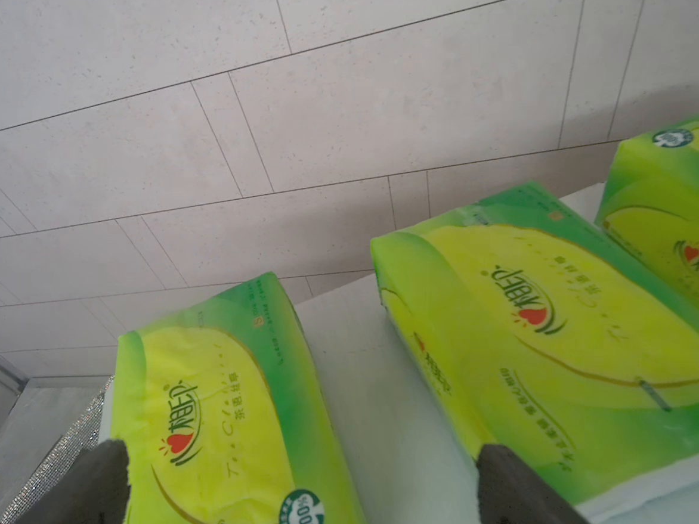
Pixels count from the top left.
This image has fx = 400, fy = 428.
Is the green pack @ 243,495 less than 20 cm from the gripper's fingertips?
Yes.
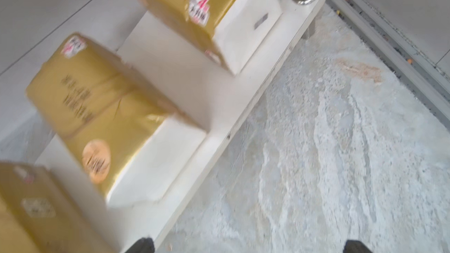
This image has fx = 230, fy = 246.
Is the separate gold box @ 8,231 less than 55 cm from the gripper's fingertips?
Yes.
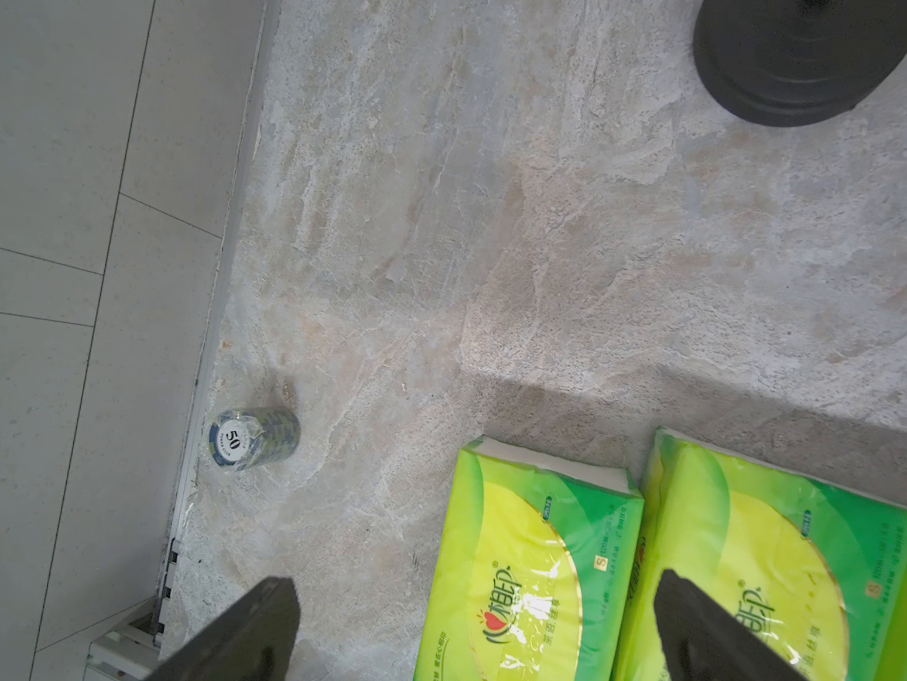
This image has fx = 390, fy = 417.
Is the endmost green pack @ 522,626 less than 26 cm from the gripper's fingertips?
Yes.
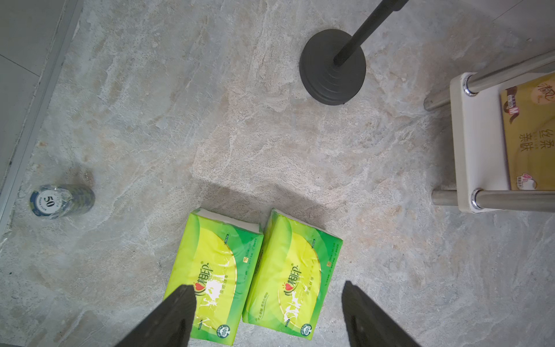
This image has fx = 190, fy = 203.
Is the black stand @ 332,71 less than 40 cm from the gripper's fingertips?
Yes.
